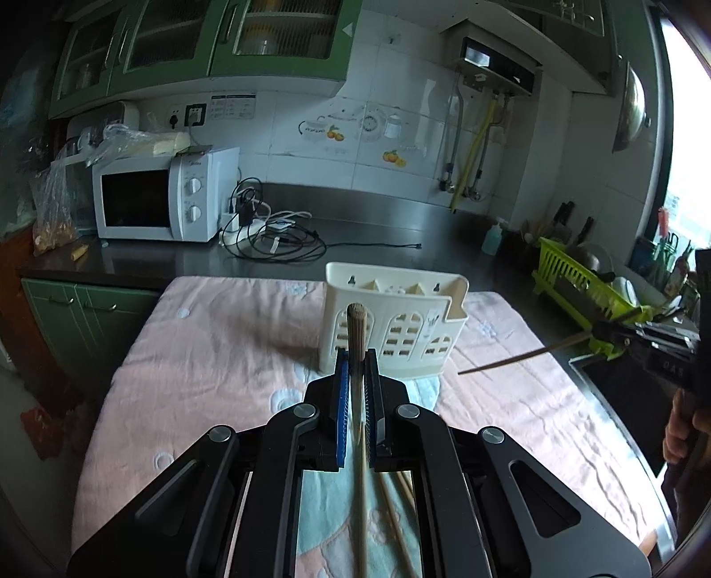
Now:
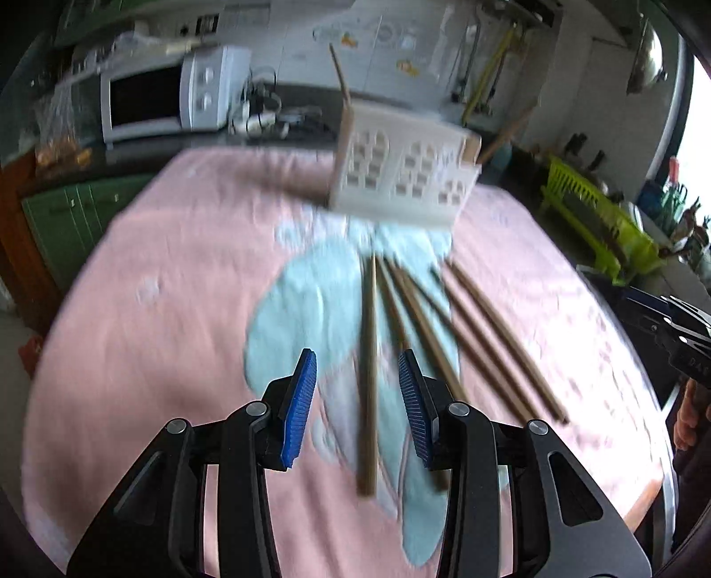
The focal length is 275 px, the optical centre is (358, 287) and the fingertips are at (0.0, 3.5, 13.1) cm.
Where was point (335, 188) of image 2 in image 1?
[324, 354]
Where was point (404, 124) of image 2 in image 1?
[388, 298]
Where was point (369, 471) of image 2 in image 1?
out of view
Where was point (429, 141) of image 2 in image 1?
[414, 311]
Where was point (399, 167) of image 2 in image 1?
[385, 336]
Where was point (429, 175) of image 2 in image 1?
[415, 338]
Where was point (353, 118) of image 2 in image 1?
[336, 296]
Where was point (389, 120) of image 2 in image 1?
[373, 296]
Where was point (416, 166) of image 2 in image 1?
[402, 332]
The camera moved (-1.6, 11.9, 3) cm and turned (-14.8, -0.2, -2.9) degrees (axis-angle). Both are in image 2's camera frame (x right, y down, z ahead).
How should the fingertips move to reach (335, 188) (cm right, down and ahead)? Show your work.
Same point in image 1: (324, 354)
Lens distortion: too large to triangulate
Depth ≈ 32.7 cm
Right of the camera ≈ -2.8 cm
Down from the camera ≈ -12.4 cm
Offset = (right, down, depth) - fingertips = (-2.8, -12.4, 32.7) - (0.0, 3.5, 13.1) = (-2.8, -15.9, 19.6) cm
Between the fingers? no
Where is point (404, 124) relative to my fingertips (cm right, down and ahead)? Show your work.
Same point in image 1: (388, 298)
Lens distortion: too large to triangulate
Depth ≈ 26.6 cm
Right of the camera ≈ 5.2 cm
Down from the camera ≈ -18.2 cm
Offset = (right, down, depth) - fingertips = (5.2, -18.2, 26.6) - (0.0, 3.5, 13.1) = (5.2, -21.7, 13.5) cm
Between the fingers? no
